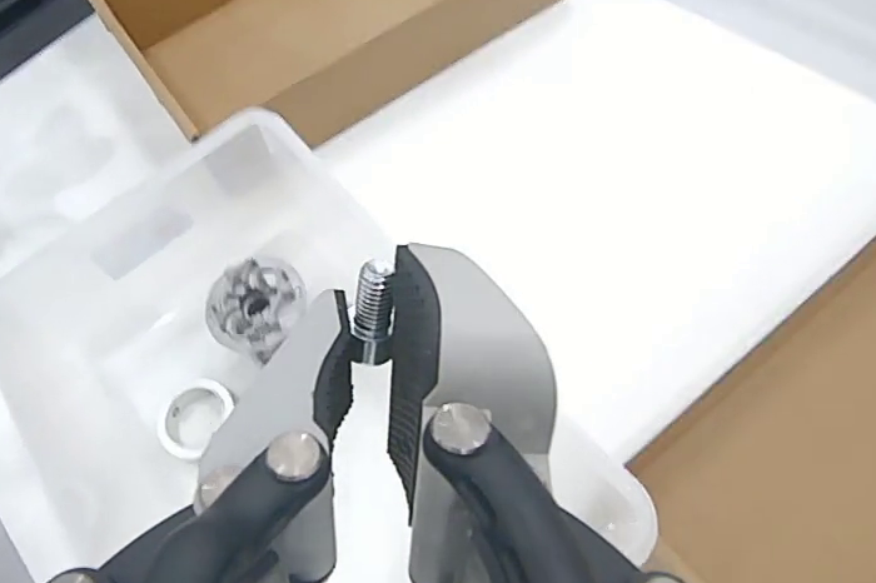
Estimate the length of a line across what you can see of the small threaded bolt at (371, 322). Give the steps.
Real span ~ 2.0 cm
Edge pixels: (371, 364), (373, 260)
Apparent span = sqrt((373 - 371)**2 + (364 - 260)**2) = 104 px
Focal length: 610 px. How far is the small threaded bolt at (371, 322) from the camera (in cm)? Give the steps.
Distance = focal length * real span / apparent span = 610 * 2.0 / 104 = 11.7 cm
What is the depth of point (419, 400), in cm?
9.5
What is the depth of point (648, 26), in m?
0.45
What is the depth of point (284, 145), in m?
0.34
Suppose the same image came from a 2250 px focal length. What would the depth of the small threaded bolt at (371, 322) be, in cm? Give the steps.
Distance = focal length * real span / apparent span = 2250 * 2.0 / 104 = 43.3 cm
